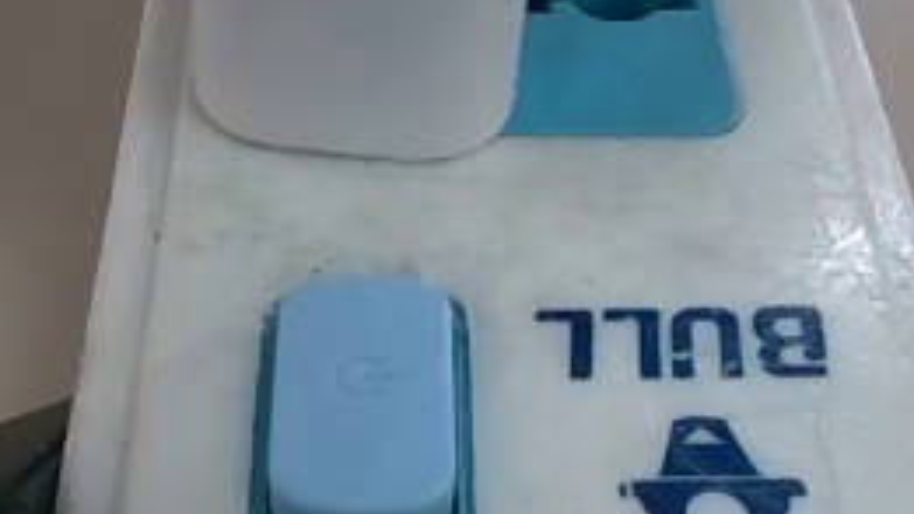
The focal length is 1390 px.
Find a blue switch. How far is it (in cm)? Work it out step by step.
Location: (358, 431)
Endpoints: (260, 421), (464, 421)
Size in pixels = 464 - 260 = 204 px
Real size: about 1.2 cm
Distance from the camera = focal length * real size / size in pixels = 1390 * 1.2 / 204 = 8.2 cm
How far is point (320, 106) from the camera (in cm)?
10.1
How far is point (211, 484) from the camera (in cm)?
8.5
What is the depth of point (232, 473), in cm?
8.5
